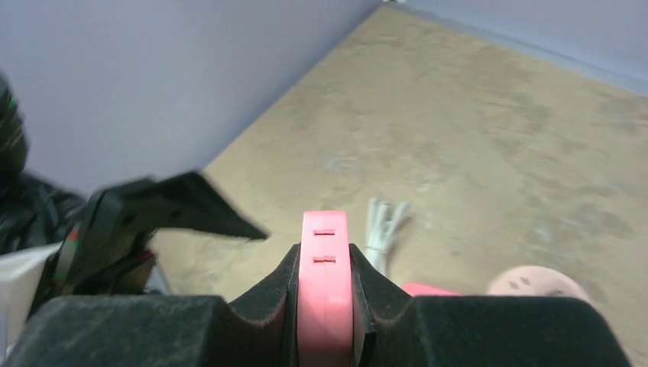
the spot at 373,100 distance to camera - 60.9 cm
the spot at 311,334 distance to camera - 9.2 cm
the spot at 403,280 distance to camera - 44.2 cm
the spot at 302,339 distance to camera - 9.0 cm
